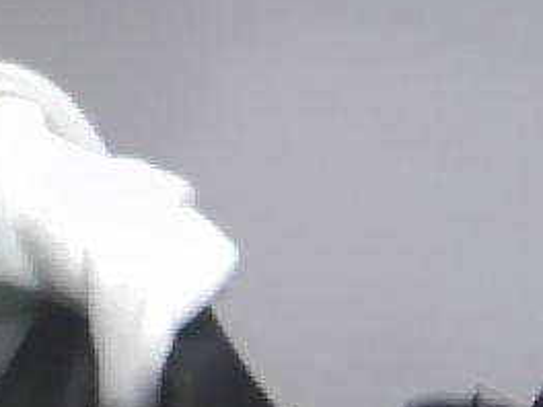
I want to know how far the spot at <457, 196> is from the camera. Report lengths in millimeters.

Estimated at 1443 millimeters.

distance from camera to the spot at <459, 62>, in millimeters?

The spot at <459, 62> sits about 1666 millimeters away.

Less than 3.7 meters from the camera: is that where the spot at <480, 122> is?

yes

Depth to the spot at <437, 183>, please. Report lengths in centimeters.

About 145.4 centimeters.

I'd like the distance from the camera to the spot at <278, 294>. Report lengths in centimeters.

126.1 centimeters or so.

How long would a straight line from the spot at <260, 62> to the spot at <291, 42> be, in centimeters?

Just about 8.1 centimeters.

